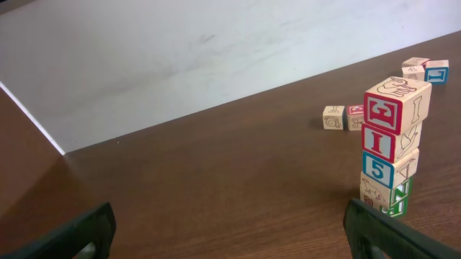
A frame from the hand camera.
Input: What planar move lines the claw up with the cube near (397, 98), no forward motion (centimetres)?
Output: Slide 11.5 cm to the right and 2.2 cm up.
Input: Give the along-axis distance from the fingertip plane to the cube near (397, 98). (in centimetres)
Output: About 8.2 cm, forward only.
